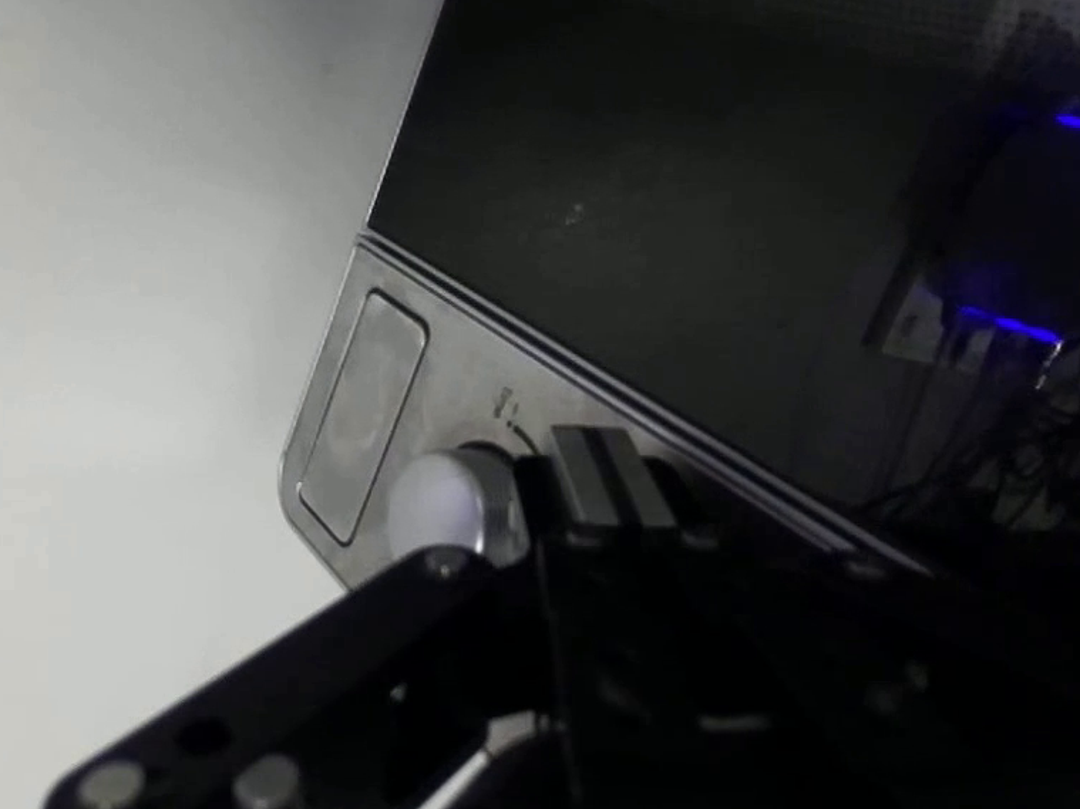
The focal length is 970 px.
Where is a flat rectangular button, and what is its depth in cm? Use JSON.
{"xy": [363, 417], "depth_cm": 23.8}
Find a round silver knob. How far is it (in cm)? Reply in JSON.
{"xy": [434, 506], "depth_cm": 19.8}
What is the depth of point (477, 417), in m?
0.207
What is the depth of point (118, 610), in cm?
27.0
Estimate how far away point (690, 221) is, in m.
0.173
